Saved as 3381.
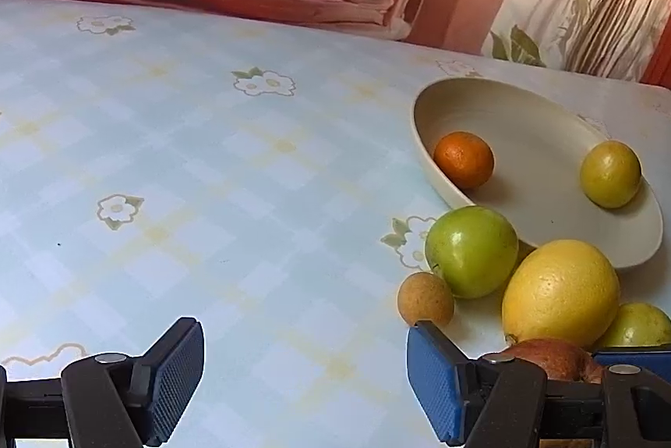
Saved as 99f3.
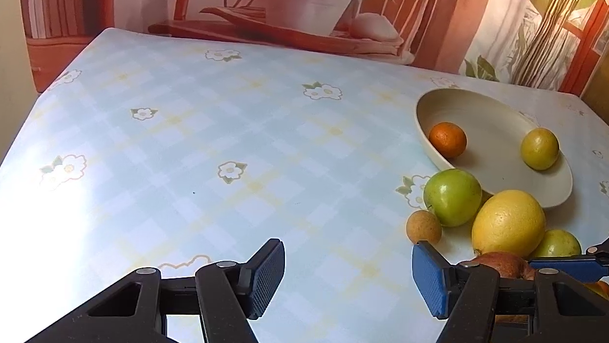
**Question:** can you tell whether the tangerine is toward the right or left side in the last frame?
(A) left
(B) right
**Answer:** B

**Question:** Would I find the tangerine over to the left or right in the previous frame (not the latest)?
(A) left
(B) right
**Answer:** B

